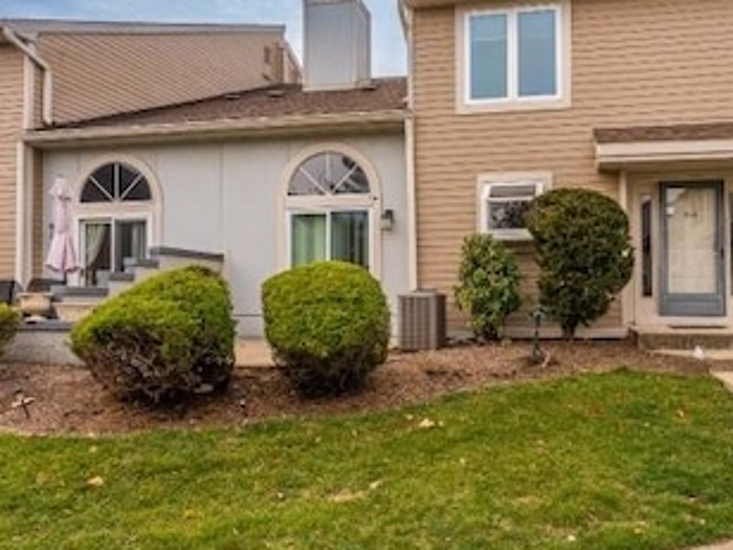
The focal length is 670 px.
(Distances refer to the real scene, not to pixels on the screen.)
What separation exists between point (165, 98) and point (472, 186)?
28.5 ft

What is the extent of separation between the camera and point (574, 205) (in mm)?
8124

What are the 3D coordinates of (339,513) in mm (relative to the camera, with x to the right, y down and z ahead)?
(-137, 1498, 4353)

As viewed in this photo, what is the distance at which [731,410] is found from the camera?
5.81 meters

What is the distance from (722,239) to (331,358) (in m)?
6.36

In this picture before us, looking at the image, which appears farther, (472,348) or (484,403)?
(472,348)

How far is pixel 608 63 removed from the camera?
9.54m

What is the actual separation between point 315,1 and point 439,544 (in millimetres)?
13074

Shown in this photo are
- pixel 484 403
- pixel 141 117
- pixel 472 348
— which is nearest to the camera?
pixel 484 403

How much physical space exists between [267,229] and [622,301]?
233 inches

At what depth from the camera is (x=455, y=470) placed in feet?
15.9

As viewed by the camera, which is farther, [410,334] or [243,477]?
[410,334]

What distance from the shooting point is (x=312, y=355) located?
6.34 metres

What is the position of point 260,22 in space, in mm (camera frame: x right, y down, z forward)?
(-2624, -6653, 18279)

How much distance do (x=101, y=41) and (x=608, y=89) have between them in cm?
1012

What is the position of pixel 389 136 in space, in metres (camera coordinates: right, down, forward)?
(0.43, -2.24, 10.90)

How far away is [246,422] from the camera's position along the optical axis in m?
6.32

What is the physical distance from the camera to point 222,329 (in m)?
6.64

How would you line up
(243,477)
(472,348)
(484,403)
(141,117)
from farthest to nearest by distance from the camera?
(141,117) > (472,348) > (484,403) > (243,477)

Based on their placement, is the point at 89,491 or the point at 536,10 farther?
the point at 536,10

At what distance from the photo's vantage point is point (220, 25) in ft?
54.8

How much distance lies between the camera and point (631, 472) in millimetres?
4622

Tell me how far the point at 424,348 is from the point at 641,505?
550cm
